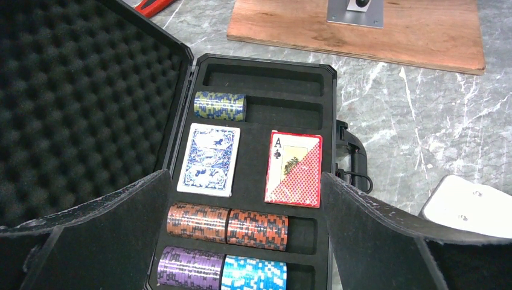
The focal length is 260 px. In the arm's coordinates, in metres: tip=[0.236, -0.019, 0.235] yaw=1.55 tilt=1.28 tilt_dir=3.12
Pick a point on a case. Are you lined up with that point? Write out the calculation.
Case: pixel (104, 78)
Going straight down, the gripper lands at: (249, 215)
Gap right in the picture ≈ -0.179 m
Gap up in the picture ≈ 0.153 m
Picture right, in the arm's axes = (cos(yaw), sin(yaw)) = (cos(1.55), sin(1.55)) = (0.021, 1.000)
Picture up, in the arm's axes = (-sin(yaw), cos(yaw)) = (-1.000, 0.021)
Move = gap right × picture right + gap up × picture up = -0.179 × (0.021, 1.000) + 0.153 × (-1.000, 0.021) = (-0.157, -0.176) m
Goal = tip + move = (0.236, -0.019) + (-0.157, -0.176) = (0.079, -0.195) m
Distance to move = √((-0.157)² + (-0.176)²) = 0.236 m
Lined up (within 0.02 m)? 0.236 ≥ 0.02, so no
